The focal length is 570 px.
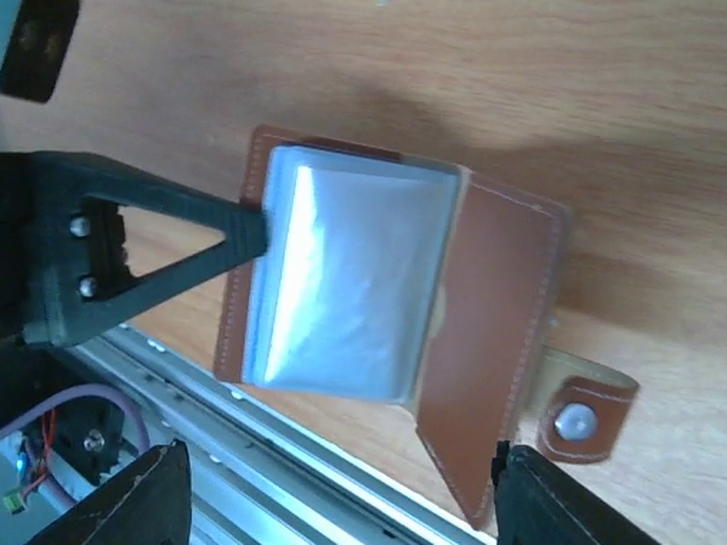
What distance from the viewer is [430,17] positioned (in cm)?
23.0

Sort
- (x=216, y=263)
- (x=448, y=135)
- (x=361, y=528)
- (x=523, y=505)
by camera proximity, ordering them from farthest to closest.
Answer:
(x=361, y=528)
(x=448, y=135)
(x=216, y=263)
(x=523, y=505)

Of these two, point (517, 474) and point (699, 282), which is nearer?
point (517, 474)

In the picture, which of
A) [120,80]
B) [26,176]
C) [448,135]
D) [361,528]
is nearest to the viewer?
[26,176]

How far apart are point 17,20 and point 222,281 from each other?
0.528ft

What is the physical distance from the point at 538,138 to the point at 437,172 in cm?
4.5

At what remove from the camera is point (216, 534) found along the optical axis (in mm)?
318

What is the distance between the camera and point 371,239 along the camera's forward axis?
7.84 inches

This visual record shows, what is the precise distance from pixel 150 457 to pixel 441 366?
134 millimetres

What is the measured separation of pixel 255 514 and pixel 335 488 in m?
0.05

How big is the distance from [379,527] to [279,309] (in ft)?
0.43

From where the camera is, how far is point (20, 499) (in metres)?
0.36

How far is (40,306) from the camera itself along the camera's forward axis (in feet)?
0.59

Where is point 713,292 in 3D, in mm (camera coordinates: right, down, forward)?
(114, 7, 187)

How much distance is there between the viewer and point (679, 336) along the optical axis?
0.19m

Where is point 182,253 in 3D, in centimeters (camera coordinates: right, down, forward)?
(-10.4, -1.1, 31.8)

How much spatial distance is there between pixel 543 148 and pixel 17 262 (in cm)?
18.6

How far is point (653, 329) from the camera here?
0.20 m

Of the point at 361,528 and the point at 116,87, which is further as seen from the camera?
the point at 116,87

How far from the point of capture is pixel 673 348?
19.4 centimetres

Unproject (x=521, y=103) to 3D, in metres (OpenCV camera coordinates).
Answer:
(0.059, -0.063, 0.214)

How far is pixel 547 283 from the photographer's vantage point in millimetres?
161

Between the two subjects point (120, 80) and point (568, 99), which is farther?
point (120, 80)
